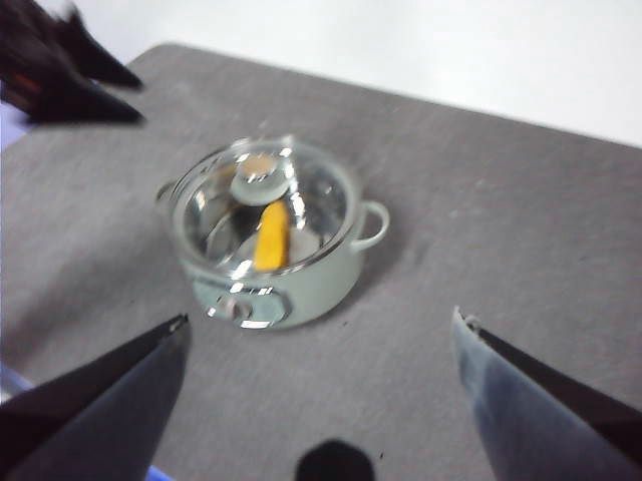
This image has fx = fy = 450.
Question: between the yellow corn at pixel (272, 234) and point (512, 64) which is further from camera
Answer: point (512, 64)

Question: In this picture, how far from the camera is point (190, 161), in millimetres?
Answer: approximately 809 mm

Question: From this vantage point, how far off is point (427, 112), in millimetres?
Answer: approximately 860 mm

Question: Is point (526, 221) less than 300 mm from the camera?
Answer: no

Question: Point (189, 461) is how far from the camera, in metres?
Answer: approximately 0.50 m

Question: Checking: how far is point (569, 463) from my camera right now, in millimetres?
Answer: approximately 82 mm

